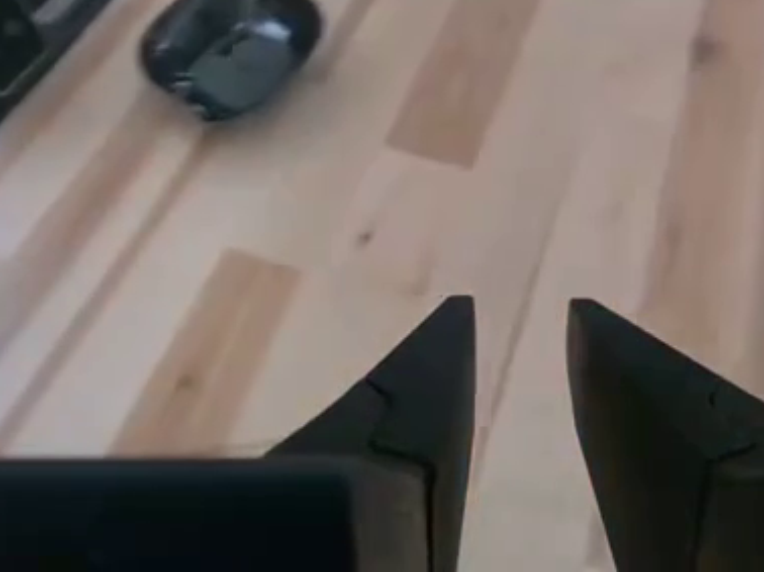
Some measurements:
Where does the plate located at (229, 41) sit laterally compared with the fingertips, in metres? left 0.127
i need the depth for the plate located at (229, 41)
Give it in metres. 0.331
Where is the plate located at (229, 41) vertically relative to where my hand is pointing, in the wrist camera image, in metres? up 0.020
